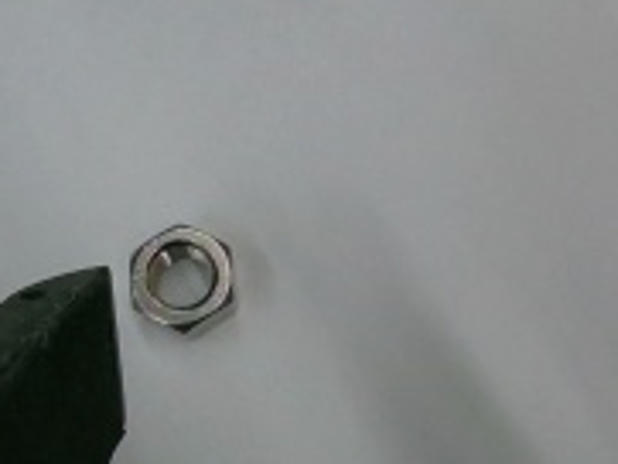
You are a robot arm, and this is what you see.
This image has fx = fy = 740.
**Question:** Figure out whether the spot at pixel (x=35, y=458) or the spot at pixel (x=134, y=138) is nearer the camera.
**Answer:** the spot at pixel (x=35, y=458)

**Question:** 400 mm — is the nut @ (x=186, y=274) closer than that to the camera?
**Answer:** yes

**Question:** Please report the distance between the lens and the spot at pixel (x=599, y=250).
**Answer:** 172 mm

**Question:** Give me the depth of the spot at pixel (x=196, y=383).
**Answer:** 161 mm

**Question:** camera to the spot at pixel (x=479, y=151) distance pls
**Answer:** 178 mm

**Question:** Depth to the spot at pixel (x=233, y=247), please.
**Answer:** 170 mm

